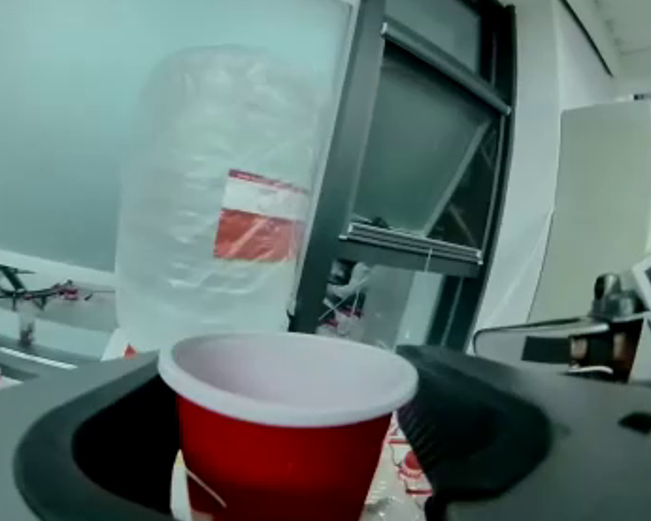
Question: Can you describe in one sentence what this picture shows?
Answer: A red cup with a white rim sits between the dark jaws of a gripper, with a big translucent plastic-wrapped bundle and a dark-framed window behind it.

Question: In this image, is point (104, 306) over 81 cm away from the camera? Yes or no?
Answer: yes

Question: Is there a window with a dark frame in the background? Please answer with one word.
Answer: Yes

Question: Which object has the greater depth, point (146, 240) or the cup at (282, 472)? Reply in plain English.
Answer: In terms of distance to the camera, between point (146, 240) and the cup at (282, 472) the larger belongs to point (146, 240).

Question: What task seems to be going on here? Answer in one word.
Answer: Grasping

